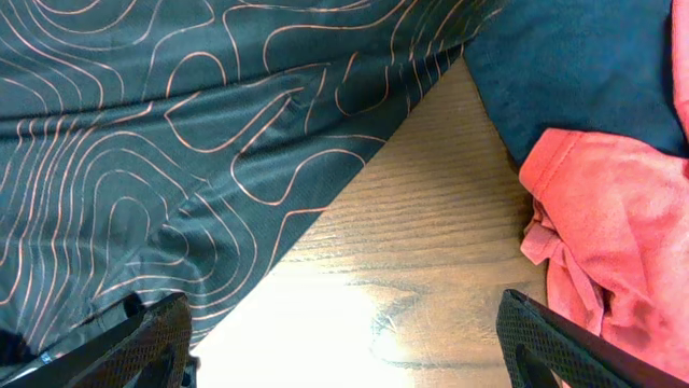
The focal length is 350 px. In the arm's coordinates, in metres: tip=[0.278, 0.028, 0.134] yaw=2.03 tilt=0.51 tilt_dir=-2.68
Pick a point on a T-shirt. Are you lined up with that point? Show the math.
T-shirt: pixel (614, 216)
Where the gripper would land: (342, 261)
Offset right in the picture ≈ 0.154 m
Offset up in the picture ≈ 0.031 m
Picture right, in the arm's axes = (cos(yaw), sin(yaw)) = (cos(2.03), sin(2.03)) = (-0.443, 0.896)
Picture up, in the arm's axes = (-sin(yaw), cos(yaw)) = (-0.896, -0.443)
Move = offset right * picture right + offset up * picture up = 0.154 * (-0.443, 0.896) + 0.031 * (-0.896, -0.443) = (-0.096, 0.124) m
Goal = tip + move = (0.278, 0.028) + (-0.096, 0.124) = (0.182, 0.152) m
Length of the move = sqrt((-0.096)^2 + 0.124^2) = 0.157 m
Lined up (within 0.02 m)? 0.157 >= 0.02, so no
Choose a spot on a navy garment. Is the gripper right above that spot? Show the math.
Navy garment: pixel (582, 65)
Where the gripper would land: (342, 261)
Offset right in the picture ≈ 0.158 m
Offset up in the picture ≈ 0.130 m
Picture right, in the arm's axes = (cos(yaw), sin(yaw)) = (cos(2.03), sin(2.03)) = (-0.443, 0.896)
Picture up, in the arm's axes = (-sin(yaw), cos(yaw)) = (-0.896, -0.443)
Move = offset right * picture right + offset up * picture up = 0.158 * (-0.443, 0.896) + 0.130 * (-0.896, -0.443) = (-0.186, 0.084) m
Goal = tip + move = (0.278, 0.028) + (-0.186, 0.084) = (0.092, 0.112) m
Length of the move = sqrt((-0.186)^2 + 0.084^2) = 0.204 m
Lined up (within 0.02 m)? 0.204 >= 0.02, so no
